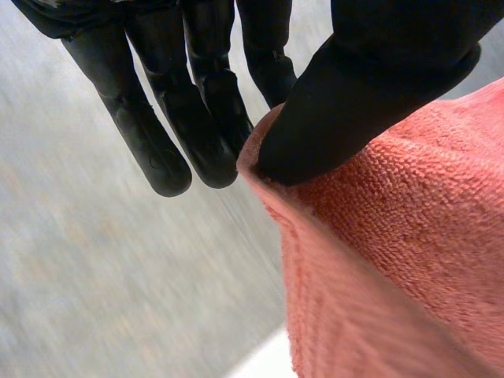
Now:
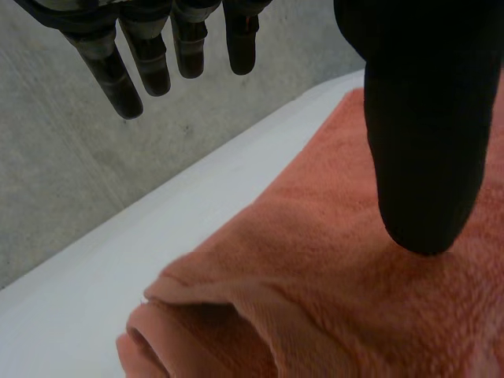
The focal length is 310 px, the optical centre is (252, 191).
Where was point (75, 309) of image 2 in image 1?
out of view
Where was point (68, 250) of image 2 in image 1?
[267, 352]
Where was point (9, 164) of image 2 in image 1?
[224, 281]
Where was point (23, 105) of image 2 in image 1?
[231, 235]
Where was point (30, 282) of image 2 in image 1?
out of view
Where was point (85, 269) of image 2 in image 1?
out of view
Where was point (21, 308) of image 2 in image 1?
out of view
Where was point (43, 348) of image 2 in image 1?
out of view
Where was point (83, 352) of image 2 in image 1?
out of view
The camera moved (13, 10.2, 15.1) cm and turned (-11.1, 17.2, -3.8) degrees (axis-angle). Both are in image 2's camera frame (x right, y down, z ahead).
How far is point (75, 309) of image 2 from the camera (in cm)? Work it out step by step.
Match in image 1: out of view, so can't triangulate
Depth by eye: about 29.0 cm
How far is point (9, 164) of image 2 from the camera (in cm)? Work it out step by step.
Match in image 1: (224, 281)
Lens distortion: small
Corrected for the turn = (224, 281) rotated by (11.1, -17.2, 3.8) degrees = (123, 217)
Disparity in x = 123 - 9 = 114 px
Pixels from centre = 123 - 252 = -129 px
Depth = (focal length * move right - pixels from centre * move ahead) / disparity = (310 * 13 - (-129) * 15.1) / 114 = (4030 - (-1947.9)) / 114 = 5977.9 / 114 = 52.4 cm
